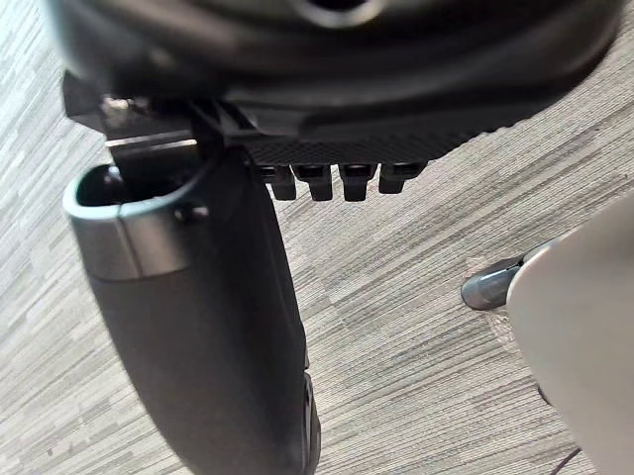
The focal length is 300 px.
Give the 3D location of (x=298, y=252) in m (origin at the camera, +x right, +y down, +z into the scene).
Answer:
(-0.056, 0.025, 0.678)

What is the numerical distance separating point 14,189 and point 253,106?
164.3 cm

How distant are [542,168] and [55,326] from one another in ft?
4.74

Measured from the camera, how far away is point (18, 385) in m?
1.09

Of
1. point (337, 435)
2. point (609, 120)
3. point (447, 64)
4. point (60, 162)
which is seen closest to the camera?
point (447, 64)

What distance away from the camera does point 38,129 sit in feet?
3.64

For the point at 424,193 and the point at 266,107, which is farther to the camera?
the point at 424,193

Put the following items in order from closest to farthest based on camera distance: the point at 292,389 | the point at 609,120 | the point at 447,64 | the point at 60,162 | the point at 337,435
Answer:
the point at 447,64 < the point at 292,389 < the point at 609,120 < the point at 337,435 < the point at 60,162

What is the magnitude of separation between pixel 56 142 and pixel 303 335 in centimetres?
141.0

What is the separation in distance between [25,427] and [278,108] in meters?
1.66

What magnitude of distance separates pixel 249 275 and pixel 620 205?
24.0 cm

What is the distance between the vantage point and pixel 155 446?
2.706ft

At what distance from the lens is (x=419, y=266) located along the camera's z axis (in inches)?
22.63

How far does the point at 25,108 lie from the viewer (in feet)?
3.78

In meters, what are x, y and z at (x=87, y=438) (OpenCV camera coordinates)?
(-0.750, 0.628, 0.932)

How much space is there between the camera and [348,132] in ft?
0.18

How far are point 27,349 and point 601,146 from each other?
5.695 ft

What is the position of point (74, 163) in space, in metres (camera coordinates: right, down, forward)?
(-0.850, -0.267, 1.013)

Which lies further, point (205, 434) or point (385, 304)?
point (385, 304)

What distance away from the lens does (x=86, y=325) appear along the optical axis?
0.95m

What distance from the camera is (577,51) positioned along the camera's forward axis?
0.04 m

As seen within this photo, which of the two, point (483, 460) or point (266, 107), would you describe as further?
point (483, 460)

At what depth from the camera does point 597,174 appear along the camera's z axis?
476 millimetres
